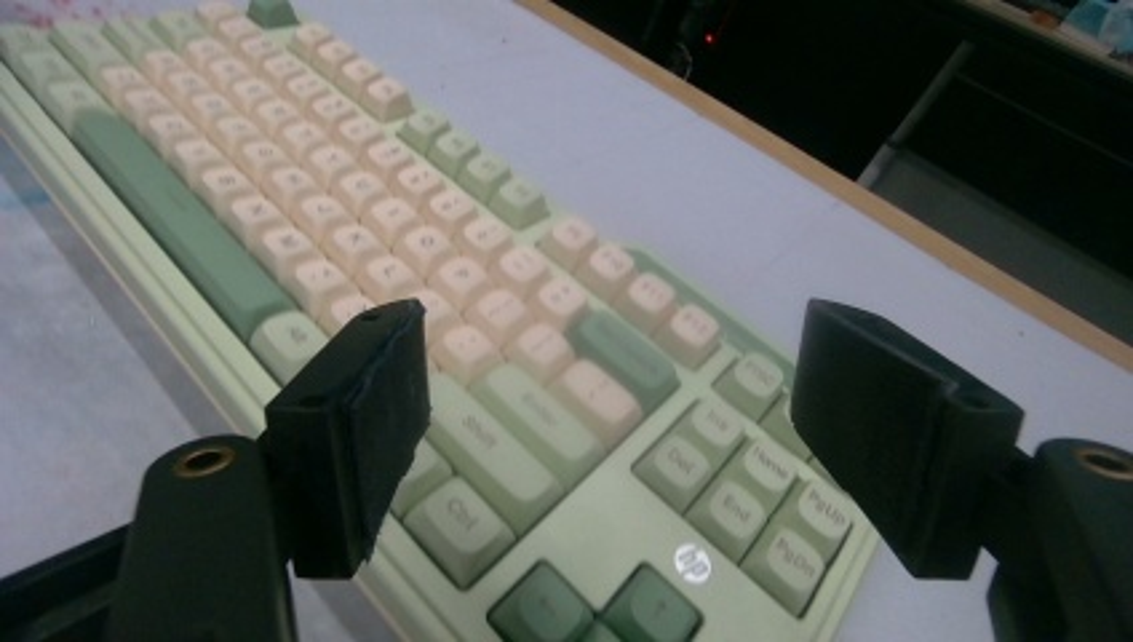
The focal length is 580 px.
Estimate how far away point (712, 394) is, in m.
0.19
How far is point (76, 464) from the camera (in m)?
0.15
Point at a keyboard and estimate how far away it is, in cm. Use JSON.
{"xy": [618, 509], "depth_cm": 15.8}
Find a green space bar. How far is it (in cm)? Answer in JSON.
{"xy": [247, 298], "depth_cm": 16.9}
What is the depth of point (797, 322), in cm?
28.7
